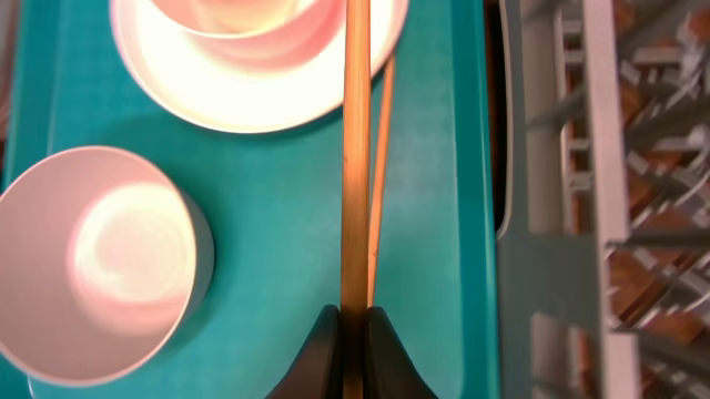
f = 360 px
i need the depth for the spot at (316, 41)
Measure in meters. Just the number.
0.225
Can you see a teal tray? Return a boolean.
true
